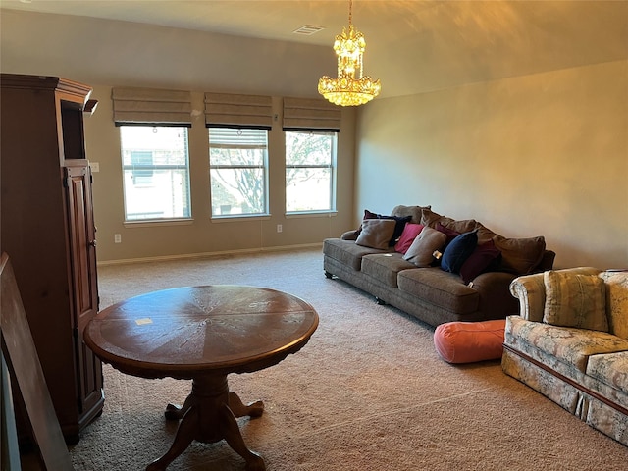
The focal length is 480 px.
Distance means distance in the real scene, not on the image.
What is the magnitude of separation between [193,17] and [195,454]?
420 centimetres

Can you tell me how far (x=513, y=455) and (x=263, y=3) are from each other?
13.4 feet

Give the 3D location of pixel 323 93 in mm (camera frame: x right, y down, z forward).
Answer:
(81, -1228, 4129)

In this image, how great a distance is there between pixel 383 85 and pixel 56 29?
3996 millimetres

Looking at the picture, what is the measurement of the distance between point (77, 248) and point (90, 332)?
53 cm

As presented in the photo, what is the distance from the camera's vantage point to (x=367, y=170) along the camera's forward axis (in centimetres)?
751

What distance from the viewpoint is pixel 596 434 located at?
2.61 meters

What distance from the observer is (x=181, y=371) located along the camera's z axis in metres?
1.93

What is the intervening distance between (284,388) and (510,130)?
355cm

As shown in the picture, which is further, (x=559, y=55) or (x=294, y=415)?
(x=559, y=55)

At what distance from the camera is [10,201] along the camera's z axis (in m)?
2.26

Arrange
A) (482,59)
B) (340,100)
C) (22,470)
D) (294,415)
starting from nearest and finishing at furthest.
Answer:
1. (22,470)
2. (294,415)
3. (340,100)
4. (482,59)

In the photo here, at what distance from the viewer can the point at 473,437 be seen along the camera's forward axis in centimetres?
257

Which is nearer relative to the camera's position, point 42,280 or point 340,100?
point 42,280

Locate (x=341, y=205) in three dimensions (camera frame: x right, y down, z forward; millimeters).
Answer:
(466, -499, 7945)

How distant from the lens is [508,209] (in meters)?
5.01

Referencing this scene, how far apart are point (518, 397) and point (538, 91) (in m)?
3.04

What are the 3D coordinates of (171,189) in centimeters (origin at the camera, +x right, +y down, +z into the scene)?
(-202, -65, 675)

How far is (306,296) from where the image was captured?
5.08 m

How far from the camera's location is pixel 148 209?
668 centimetres

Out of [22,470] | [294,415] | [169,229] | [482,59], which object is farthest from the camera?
[169,229]

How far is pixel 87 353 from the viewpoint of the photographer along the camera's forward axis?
2648mm

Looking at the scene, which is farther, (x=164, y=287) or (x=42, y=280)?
(x=164, y=287)
